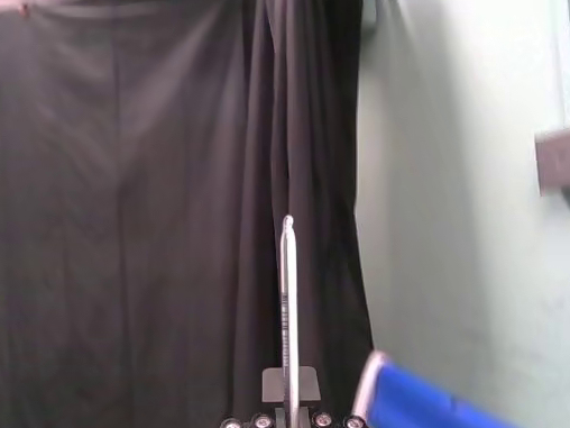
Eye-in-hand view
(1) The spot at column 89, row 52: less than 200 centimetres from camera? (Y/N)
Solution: Y
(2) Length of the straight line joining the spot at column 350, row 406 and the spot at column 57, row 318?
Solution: 856 millimetres
